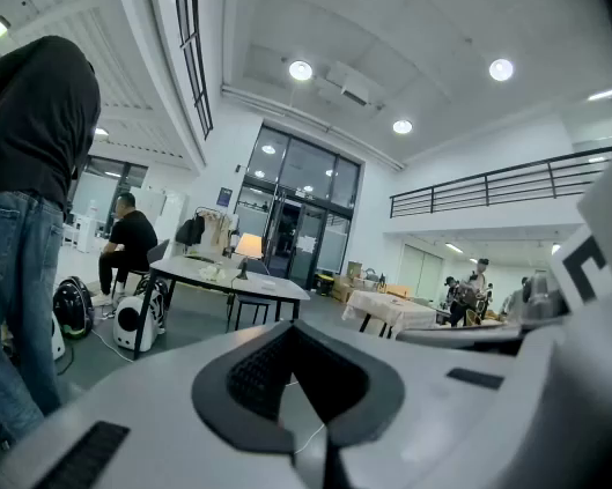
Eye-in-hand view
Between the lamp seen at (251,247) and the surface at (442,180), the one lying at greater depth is the surface at (442,180).
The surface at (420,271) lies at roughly 22 feet from the camera.
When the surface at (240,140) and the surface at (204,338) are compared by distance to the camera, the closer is the surface at (204,338).
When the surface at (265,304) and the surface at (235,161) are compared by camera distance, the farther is the surface at (235,161).
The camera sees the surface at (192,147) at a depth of 9 feet.
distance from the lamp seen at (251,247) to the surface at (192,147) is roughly 10 feet
